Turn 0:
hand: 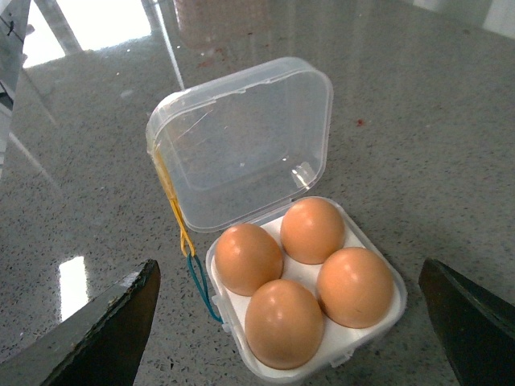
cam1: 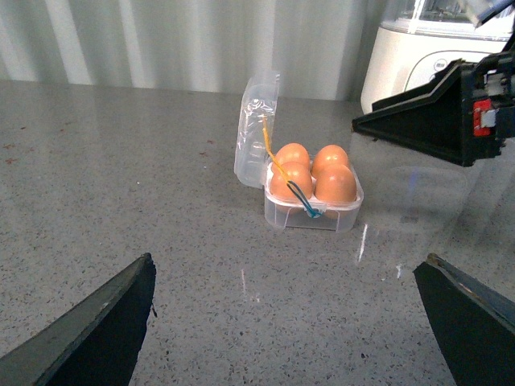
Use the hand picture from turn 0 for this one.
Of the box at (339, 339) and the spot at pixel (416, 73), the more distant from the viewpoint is the spot at pixel (416, 73).
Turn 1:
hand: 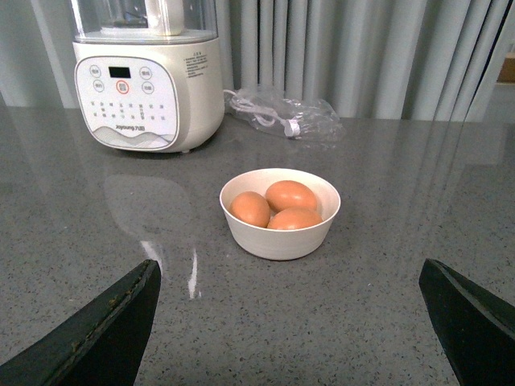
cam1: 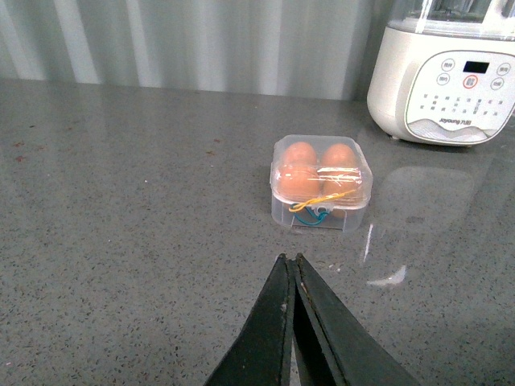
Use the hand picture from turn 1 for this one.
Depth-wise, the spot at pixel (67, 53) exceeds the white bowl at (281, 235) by 0.42 m.
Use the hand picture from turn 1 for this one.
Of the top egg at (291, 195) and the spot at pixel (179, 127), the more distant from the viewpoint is the spot at pixel (179, 127).
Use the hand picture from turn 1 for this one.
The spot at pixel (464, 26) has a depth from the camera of 0.60 m.
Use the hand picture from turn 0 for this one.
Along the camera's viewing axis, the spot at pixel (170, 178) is 0.19 m out.
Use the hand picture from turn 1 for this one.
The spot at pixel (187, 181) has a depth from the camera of 0.45 m.
